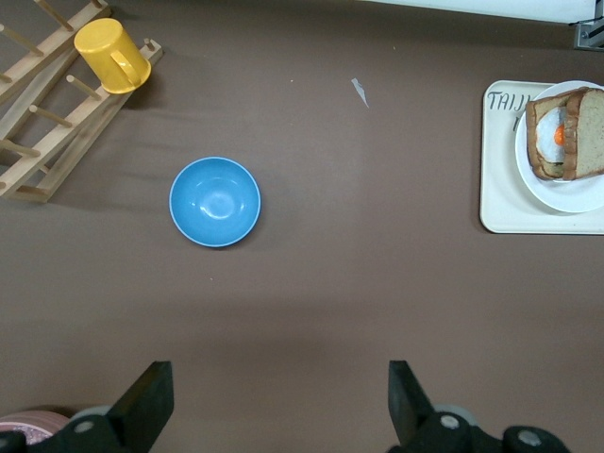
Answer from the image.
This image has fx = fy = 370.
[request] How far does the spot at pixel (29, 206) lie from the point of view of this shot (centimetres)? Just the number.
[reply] 56.7
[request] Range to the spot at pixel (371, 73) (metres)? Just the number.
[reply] 0.611
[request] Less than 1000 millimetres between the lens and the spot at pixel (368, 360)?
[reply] Yep
